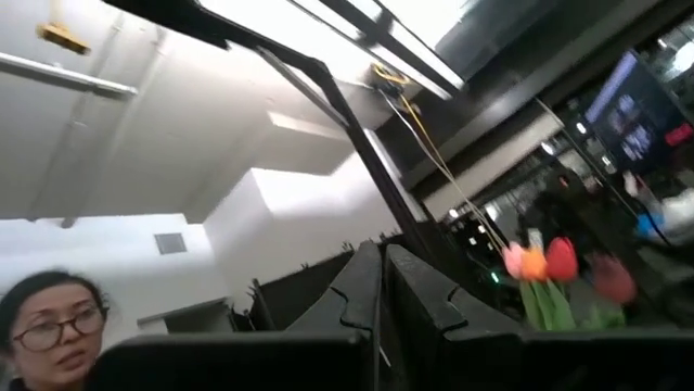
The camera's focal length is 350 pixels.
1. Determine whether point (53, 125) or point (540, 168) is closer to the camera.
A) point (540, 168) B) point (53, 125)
B
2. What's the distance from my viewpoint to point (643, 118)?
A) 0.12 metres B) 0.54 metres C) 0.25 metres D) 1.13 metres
D
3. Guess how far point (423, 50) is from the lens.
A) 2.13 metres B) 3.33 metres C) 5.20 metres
A
